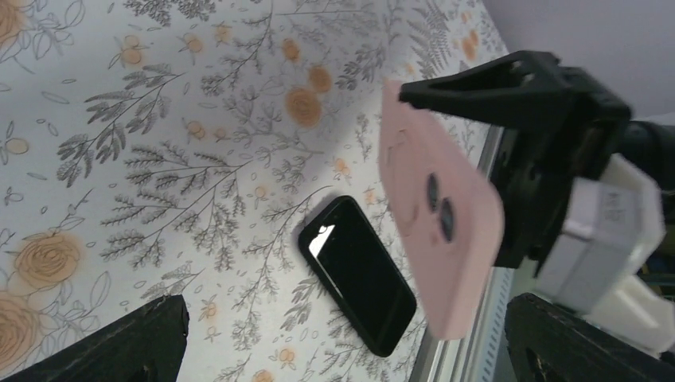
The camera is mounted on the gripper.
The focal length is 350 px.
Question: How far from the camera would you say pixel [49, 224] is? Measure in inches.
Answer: About 7.6 in.

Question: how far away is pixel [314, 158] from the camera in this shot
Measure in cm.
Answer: About 32.2 cm.

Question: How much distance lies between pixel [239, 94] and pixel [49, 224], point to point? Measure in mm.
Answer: Straight line: 156 mm.

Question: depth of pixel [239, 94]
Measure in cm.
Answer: Depth: 28.3 cm.

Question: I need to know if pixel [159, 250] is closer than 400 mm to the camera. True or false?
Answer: true

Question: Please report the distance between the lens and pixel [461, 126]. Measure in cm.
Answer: Roughly 51.4 cm from the viewpoint.

